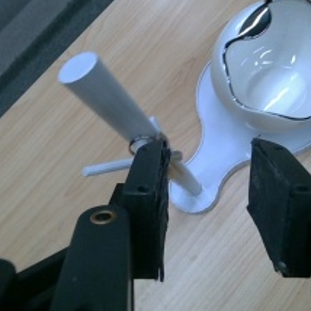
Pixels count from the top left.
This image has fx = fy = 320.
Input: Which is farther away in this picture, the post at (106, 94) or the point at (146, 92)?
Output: The point at (146, 92) is further.
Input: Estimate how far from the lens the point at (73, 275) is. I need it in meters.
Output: Depth: 0.055 meters.
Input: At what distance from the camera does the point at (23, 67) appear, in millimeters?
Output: Its depth is about 1386 millimeters.
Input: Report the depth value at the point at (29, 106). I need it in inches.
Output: 19.4 inches or so.
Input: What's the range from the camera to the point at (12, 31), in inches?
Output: Its depth is about 56.4 inches.
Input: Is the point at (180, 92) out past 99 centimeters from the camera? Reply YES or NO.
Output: NO.
